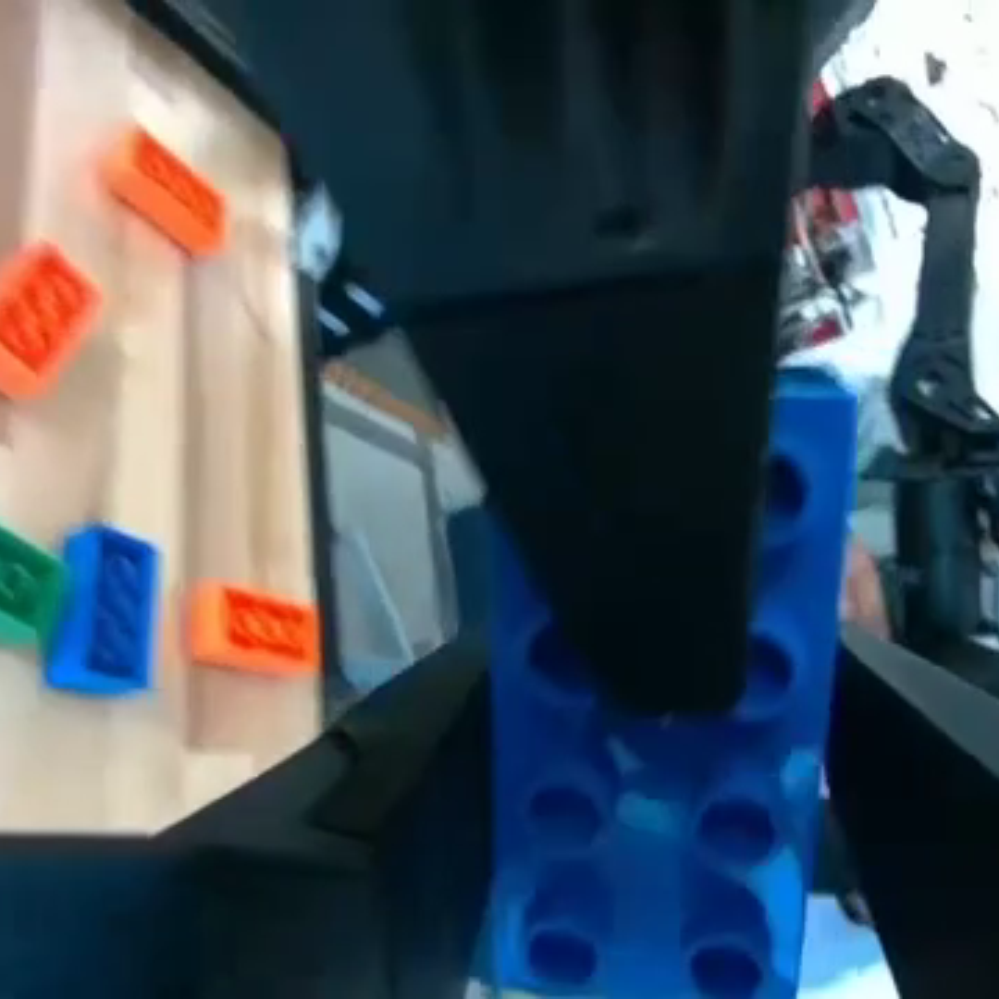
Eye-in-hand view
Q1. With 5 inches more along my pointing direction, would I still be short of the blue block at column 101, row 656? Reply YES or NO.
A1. YES

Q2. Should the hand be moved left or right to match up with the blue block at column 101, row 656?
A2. left

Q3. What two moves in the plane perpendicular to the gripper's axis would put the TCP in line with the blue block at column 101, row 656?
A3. left 8.1 inches; down 4.7 inches

